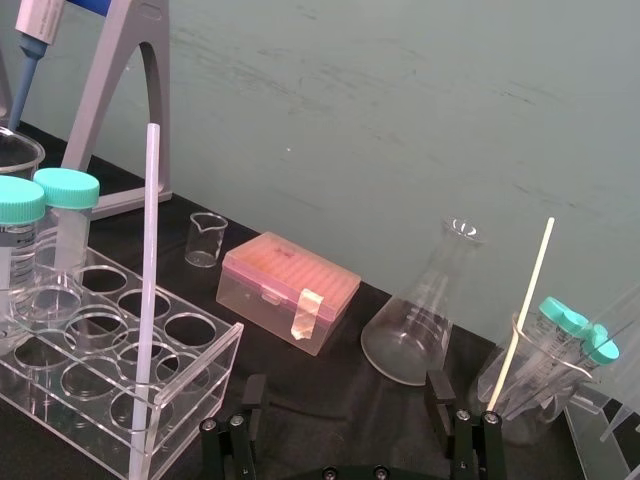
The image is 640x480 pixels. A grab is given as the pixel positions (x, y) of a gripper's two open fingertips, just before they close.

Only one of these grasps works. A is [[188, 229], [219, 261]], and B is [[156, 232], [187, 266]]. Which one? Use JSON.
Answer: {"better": "A", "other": "misses"}

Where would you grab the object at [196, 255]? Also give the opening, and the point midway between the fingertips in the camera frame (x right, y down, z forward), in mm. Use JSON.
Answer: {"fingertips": [[175, 239], [230, 250]], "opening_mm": 59, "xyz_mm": [-131, -2, 431]}

